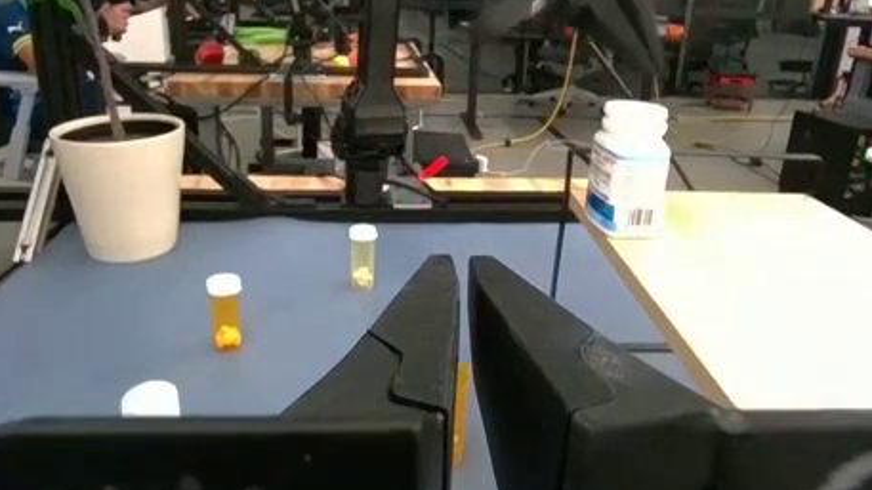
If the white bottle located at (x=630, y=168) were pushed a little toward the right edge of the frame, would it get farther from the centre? Yes.
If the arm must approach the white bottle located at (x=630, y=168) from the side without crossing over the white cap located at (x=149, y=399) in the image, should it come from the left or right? Right.
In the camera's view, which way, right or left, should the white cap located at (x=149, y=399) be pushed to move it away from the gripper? Left.
